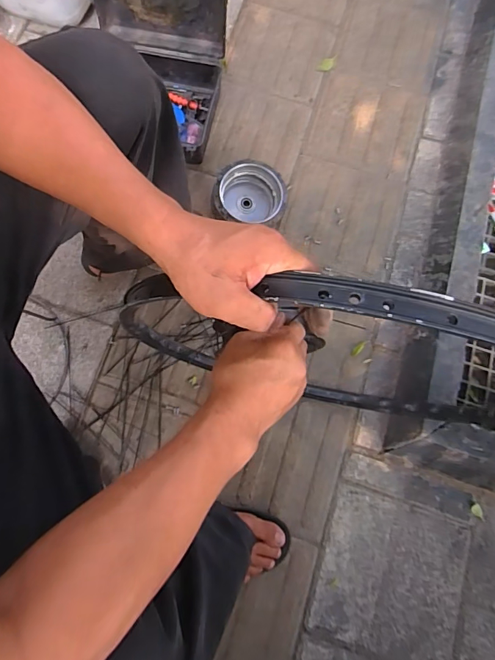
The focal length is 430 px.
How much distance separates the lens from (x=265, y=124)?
93.5 centimetres

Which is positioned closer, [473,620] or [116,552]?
[116,552]

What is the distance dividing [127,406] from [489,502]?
2.225 ft

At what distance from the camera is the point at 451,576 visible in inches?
32.17

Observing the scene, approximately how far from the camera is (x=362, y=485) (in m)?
0.84

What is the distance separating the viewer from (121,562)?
0.31m

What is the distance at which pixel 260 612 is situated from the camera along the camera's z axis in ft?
2.59

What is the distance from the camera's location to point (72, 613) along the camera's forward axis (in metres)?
0.28

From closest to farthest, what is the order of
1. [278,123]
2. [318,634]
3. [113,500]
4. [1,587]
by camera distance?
[1,587] → [113,500] → [318,634] → [278,123]

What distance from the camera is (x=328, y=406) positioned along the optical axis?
2.798ft

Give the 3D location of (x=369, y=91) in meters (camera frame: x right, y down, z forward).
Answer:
(0.280, -0.570, 0.954)

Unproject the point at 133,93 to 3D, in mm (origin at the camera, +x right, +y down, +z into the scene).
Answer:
(-107, -221, 358)

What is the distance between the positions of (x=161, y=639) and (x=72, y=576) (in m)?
0.11

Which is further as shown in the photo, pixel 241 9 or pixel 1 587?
pixel 241 9

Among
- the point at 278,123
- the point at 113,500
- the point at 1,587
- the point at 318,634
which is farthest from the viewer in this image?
the point at 278,123

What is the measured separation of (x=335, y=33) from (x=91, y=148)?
95.6cm

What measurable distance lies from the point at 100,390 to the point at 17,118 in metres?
0.62

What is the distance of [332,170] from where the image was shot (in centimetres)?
93.0

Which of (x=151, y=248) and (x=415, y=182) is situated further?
(x=415, y=182)

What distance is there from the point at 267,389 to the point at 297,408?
1.448 ft

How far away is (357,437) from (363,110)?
71.5 centimetres

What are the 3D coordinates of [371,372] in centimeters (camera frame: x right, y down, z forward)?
(23.4, 6.8, 87.3)

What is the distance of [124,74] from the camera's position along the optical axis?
1.154ft
